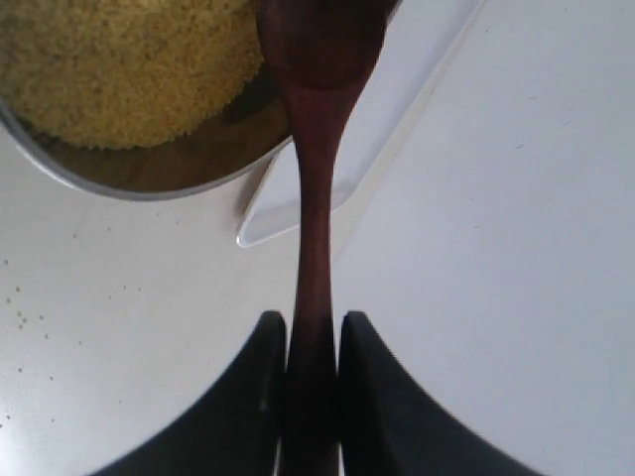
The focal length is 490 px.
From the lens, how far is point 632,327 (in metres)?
0.467

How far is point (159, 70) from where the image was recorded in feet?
0.439

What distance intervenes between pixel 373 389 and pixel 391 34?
0.303m

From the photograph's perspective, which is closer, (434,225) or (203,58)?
(203,58)

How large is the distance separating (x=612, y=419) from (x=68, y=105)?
0.588 meters

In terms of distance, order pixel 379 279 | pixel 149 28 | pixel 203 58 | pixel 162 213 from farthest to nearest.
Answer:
1. pixel 379 279
2. pixel 162 213
3. pixel 203 58
4. pixel 149 28

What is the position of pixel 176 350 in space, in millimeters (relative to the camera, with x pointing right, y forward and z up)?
(-125, 439, -119)

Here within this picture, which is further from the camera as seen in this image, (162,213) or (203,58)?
(162,213)

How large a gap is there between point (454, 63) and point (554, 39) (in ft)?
0.306

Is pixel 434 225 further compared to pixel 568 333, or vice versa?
pixel 434 225

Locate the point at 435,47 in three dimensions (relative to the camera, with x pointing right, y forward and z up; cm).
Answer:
(10.2, 42.0, 14.6)

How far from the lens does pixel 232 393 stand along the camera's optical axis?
8.0cm

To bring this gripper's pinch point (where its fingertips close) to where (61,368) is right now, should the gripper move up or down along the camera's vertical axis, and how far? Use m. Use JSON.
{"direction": "down", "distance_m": 0.060}

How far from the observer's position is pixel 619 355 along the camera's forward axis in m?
0.483

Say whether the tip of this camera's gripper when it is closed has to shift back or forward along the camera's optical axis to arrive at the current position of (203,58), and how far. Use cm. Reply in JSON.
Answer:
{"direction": "forward", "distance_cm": 2.7}

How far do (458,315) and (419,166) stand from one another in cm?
18.9

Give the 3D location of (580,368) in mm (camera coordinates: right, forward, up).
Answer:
(276, 514, -157)

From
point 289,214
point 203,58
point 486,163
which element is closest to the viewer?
point 203,58

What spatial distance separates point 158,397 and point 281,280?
6.74 inches

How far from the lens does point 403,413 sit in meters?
0.076

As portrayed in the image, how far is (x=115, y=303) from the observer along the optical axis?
300 mm

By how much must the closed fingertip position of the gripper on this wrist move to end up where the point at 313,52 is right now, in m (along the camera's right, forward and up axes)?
(0.000, 0.010, 0.076)

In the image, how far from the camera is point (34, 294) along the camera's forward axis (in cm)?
23.4

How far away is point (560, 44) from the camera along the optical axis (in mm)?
428

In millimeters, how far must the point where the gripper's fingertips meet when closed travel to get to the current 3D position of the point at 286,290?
482

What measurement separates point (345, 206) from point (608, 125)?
26.2cm

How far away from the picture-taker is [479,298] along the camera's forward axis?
1.856 ft
